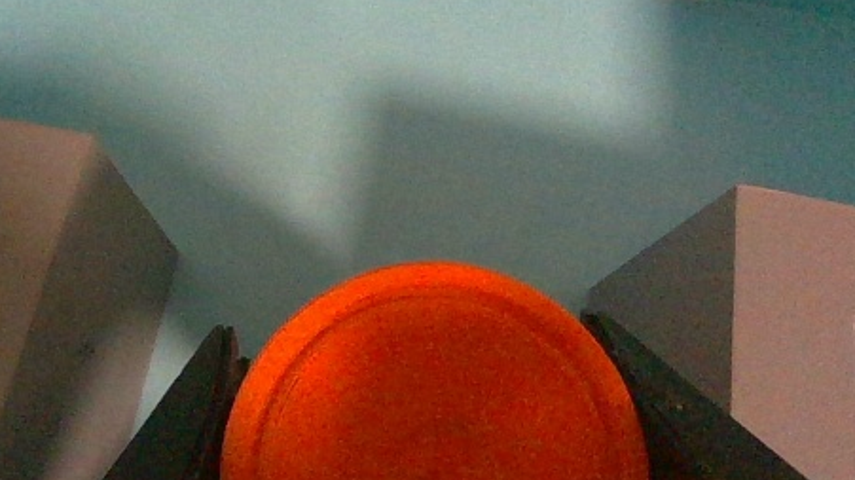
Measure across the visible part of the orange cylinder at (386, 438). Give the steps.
Actual size ≈ 4.5 cm
Edge pixels: (226, 438), (641, 438)
Size in pixels = 641 - 226 = 415 px
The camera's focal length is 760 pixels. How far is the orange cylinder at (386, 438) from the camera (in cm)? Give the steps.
Depth = focal length * actual size / size in pixels = 760 * 4.5 / 415 = 8.2 cm
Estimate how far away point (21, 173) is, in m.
0.137
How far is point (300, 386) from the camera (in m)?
0.081
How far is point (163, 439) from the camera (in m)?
0.077
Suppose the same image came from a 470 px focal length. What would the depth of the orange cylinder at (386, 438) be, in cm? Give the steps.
Depth = focal length * actual size / size in pixels = 470 * 4.5 / 415 = 5.1 cm
